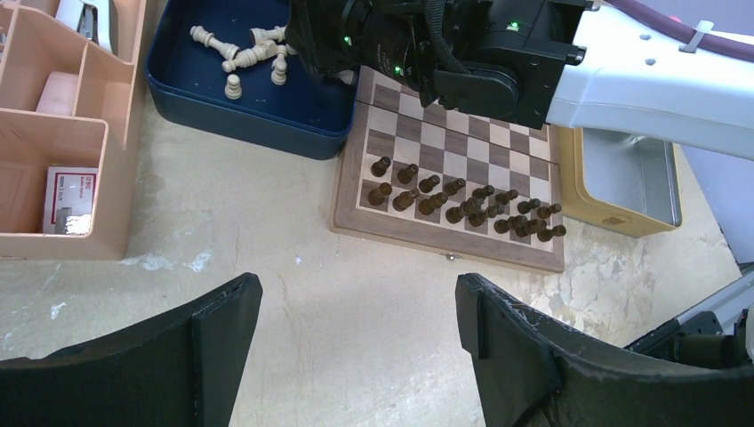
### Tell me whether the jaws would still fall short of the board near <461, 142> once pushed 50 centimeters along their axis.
no

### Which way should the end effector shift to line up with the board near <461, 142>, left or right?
Right, as far as I can tell.

